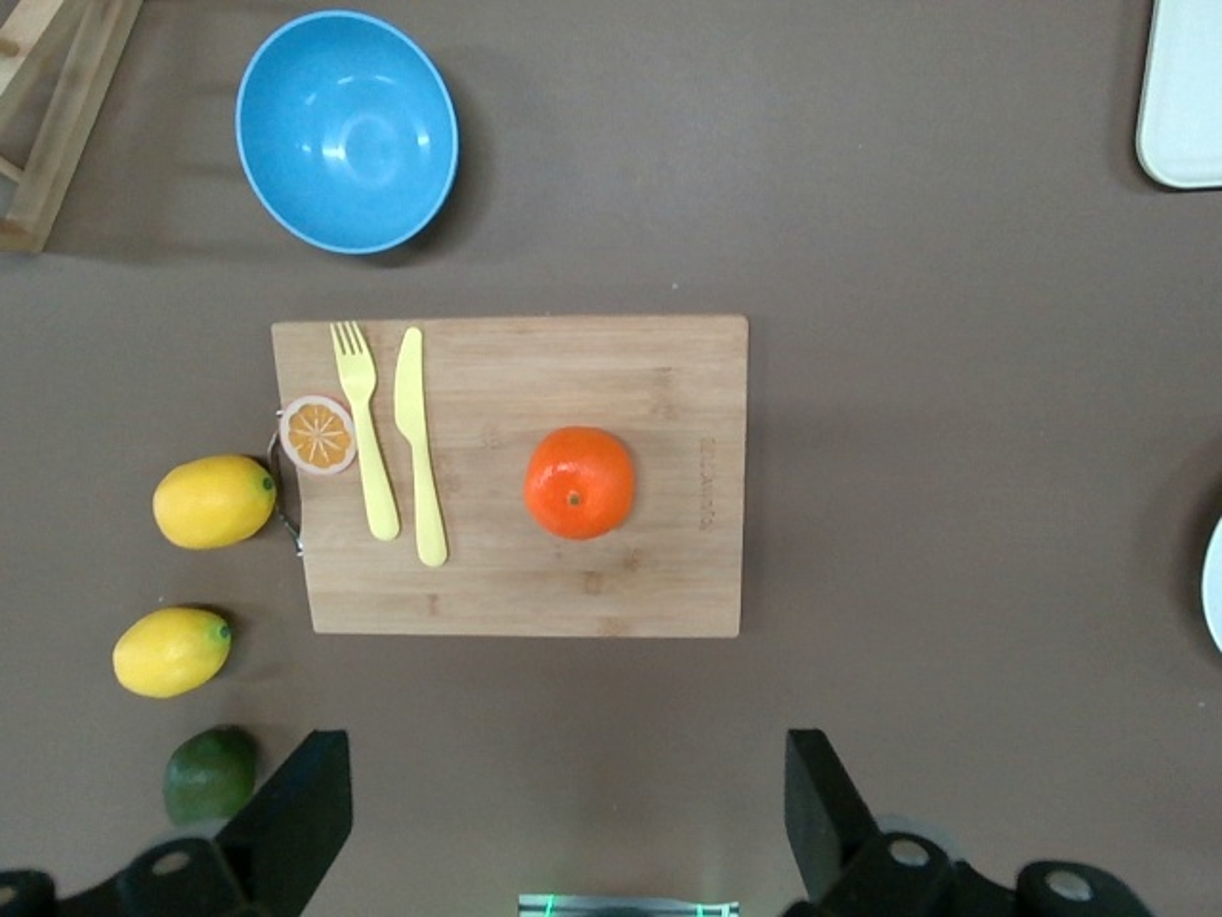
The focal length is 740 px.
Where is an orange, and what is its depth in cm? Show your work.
Location: (579, 491)
Edges: (573, 537), (587, 427)
Apparent size = √((587 − 573)² + (537 − 427)²) = 111 px
Actual size ≈ 7.4 cm
Depth = focal length × actual size / apparent size = 740 × 7.4 / 111 = 49.3 cm
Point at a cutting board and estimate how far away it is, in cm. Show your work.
Location: (659, 381)
Edges: (342, 472), (743, 477)
Apparent size = √((743 − 342)² + (477 − 472)²) = 401 px
Actual size ≈ 28.8 cm
Depth = focal length × actual size / apparent size = 740 × 28.8 / 401 = 53.1 cm
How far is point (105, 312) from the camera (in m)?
0.526
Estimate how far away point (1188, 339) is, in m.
0.497
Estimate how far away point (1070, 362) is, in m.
0.504
